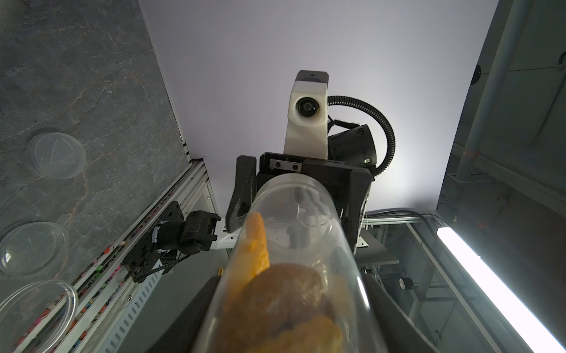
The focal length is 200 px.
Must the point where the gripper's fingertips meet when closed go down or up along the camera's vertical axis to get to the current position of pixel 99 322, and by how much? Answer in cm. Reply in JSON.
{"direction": "down", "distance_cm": 18.9}

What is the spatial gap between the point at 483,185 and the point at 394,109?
2.140m

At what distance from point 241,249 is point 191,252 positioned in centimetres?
44.8

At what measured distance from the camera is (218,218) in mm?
476

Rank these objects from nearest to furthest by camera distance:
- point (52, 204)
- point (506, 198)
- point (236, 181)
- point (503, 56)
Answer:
point (236, 181), point (52, 204), point (503, 56), point (506, 198)

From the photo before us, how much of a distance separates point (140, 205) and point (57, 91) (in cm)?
23.3

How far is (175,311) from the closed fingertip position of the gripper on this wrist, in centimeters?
62.2

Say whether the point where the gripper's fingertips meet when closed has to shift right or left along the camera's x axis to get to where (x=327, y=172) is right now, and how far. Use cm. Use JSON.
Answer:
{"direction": "right", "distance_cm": 3.9}

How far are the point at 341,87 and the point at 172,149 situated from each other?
0.532 m

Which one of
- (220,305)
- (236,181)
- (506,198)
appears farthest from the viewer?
(506,198)

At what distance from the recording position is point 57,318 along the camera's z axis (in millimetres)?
292

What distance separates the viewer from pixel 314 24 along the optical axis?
0.546 meters

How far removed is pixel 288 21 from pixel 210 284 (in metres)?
0.634

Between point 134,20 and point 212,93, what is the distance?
22.7 cm

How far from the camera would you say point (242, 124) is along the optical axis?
67.2 cm

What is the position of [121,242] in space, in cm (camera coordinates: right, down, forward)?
(-32.6, 12.9, 39.6)

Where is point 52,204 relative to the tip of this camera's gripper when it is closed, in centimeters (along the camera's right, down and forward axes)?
(-33.1, -1.0, 18.5)

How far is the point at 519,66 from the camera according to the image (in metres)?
1.651

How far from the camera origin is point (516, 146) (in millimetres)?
1814

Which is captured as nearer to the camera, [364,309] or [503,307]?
[364,309]

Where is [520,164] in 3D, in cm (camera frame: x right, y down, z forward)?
(197.5, -7.6, 166.0)

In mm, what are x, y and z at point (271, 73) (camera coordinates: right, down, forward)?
(-41, -285, 601)

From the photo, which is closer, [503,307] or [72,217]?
[72,217]

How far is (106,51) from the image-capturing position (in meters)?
0.376

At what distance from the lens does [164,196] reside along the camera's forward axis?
0.526 metres

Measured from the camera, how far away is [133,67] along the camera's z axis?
0.438m

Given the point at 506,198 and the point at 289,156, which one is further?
the point at 506,198
